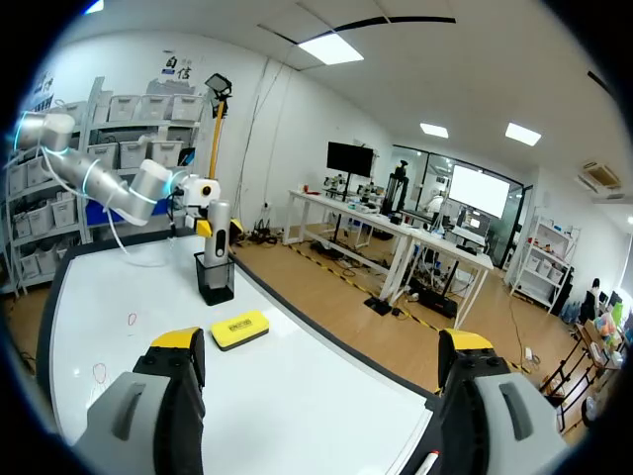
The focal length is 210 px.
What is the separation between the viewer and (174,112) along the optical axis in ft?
3.785

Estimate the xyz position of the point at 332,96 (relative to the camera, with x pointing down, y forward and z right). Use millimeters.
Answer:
(-2665, 3142, 205)

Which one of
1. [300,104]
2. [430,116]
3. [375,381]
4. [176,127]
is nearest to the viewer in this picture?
[375,381]

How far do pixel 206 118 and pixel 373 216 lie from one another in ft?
7.139

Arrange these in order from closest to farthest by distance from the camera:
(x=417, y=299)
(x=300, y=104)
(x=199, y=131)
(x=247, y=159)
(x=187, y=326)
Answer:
(x=187, y=326)
(x=199, y=131)
(x=417, y=299)
(x=247, y=159)
(x=300, y=104)

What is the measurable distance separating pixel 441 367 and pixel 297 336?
346mm

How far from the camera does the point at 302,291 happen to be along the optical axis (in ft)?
6.199

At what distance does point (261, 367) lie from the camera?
0.290m

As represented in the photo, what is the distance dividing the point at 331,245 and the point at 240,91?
239.8 cm

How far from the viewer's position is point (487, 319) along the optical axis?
1795mm

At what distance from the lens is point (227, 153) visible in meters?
2.262

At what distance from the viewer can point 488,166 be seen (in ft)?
12.489

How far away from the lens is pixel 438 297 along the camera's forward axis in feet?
6.728

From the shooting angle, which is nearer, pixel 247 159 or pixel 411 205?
pixel 247 159

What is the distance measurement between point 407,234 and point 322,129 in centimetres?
260.0

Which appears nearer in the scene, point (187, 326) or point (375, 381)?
point (375, 381)

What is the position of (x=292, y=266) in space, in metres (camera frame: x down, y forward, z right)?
(0.273, 2.306, -0.328)

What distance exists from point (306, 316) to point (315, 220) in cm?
353.9

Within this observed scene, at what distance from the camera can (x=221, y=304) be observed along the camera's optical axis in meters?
0.411

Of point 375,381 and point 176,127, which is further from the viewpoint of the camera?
point 176,127

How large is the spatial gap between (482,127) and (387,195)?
242.9 centimetres

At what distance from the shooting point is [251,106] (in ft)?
7.258

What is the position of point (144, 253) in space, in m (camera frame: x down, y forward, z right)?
(0.037, 0.493, -0.570)
